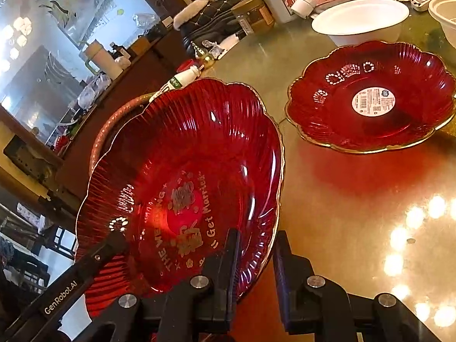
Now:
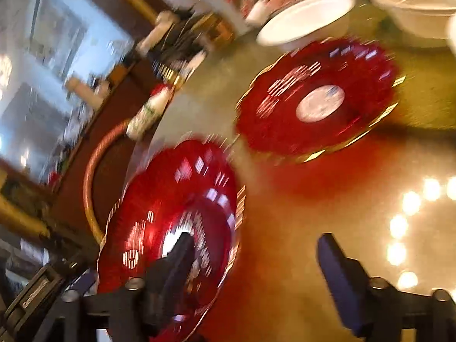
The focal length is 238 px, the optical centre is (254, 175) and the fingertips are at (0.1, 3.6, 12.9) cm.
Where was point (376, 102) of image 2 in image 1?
[431, 112]
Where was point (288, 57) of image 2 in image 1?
[344, 50]
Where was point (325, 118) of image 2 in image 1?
[377, 117]
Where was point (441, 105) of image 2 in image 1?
out of view
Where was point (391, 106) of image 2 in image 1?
[447, 119]
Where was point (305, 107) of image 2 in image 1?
[358, 103]
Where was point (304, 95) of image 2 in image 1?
[357, 91]
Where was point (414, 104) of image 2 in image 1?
out of view
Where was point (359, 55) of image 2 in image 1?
[416, 63]
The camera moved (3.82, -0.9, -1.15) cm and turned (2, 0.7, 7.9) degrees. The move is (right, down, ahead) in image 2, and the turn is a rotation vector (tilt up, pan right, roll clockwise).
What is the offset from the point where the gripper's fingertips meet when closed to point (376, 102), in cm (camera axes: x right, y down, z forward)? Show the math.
Match in image 1: (431, 112)
Lens distortion: too large to triangulate
Depth by eye ≈ 16.2 cm
Right of the camera ≈ 9.5 cm
Down from the camera ≈ -5.7 cm
From the fingertips = (right, down, depth) − fingertips = (9.5, -5.7, 16.2) − (0.1, 3.6, 12.9) = (9.4, -9.3, 3.3) cm
Would closing now pinch that exact spot? no
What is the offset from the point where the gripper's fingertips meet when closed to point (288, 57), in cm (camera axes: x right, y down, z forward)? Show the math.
Match in image 1: (344, 50)
Lens distortion: too large to triangulate
Depth by eye ≈ 23.7 cm
Right of the camera ≈ 3.7 cm
Down from the camera ≈ -12.9 cm
From the fingertips = (right, down, depth) − fingertips = (3.7, -12.9, 23.7) − (0.1, 3.6, 12.9) = (3.6, -16.5, 10.8) cm
Would closing now pinch that exact spot? no
